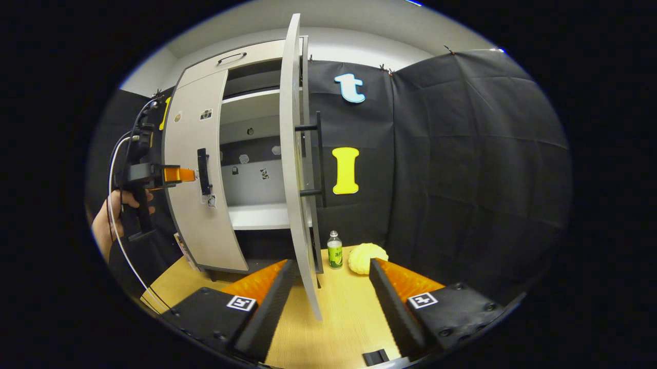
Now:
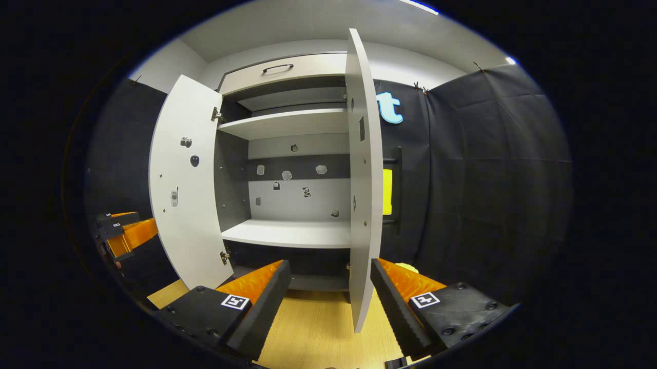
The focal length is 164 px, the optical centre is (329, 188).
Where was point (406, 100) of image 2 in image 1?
[370, 81]
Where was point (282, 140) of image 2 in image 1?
[239, 125]
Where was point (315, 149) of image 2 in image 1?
[270, 131]
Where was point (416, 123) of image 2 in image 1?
[379, 102]
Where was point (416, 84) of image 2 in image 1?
[381, 66]
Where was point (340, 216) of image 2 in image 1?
hidden
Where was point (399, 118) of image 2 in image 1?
[361, 97]
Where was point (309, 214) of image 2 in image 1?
[269, 197]
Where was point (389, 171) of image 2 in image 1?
[349, 150]
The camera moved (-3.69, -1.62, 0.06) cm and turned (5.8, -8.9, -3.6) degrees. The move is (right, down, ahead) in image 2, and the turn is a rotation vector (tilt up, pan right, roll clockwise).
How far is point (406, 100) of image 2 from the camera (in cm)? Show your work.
Match in image 1: (370, 81)
Lens distortion: too large to triangulate
Depth by eye ≈ 47.4 cm
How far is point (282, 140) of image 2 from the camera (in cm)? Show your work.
Match in image 1: (239, 125)
Lens distortion: too large to triangulate
Depth by eye ≈ 34.9 cm
